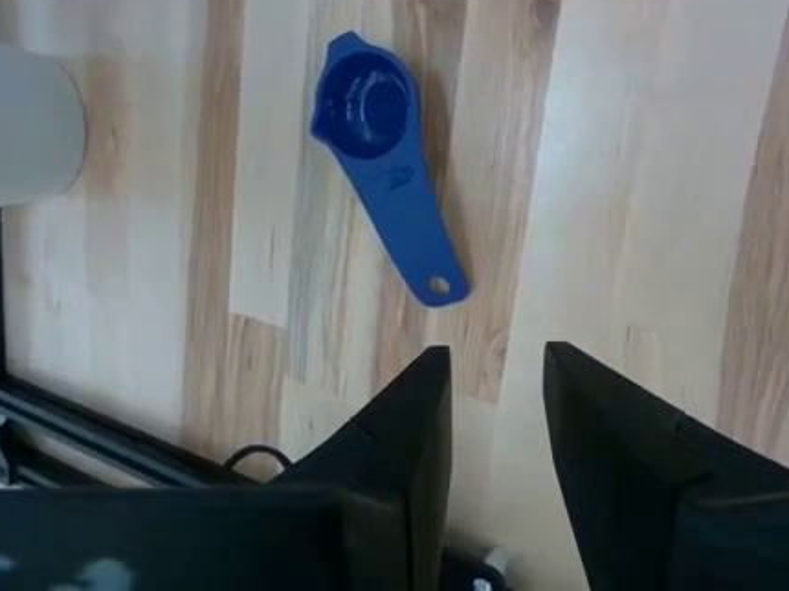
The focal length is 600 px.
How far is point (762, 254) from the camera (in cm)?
23.5
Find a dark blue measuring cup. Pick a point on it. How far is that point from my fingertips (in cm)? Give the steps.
Where the fingertips would meet: at (495, 371), depth ≈ 11.0 cm
Dark blue measuring cup: at (367, 111), depth ≈ 29.1 cm
Ahead = object depth - fingertip depth = 29.1 - 11.0 = 18.1 cm
Right of the fingertips ≈ -4.6 cm
Down from the fingertips ≈ -9.5 cm
Total distance = sqrt(ahead^2 + right^2 + down^2) = sqrt(18.1^2 + (-4.6)^2 + (-9.5)^2) = 21.0 cm
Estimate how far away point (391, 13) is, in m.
0.286
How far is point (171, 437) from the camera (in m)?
0.397
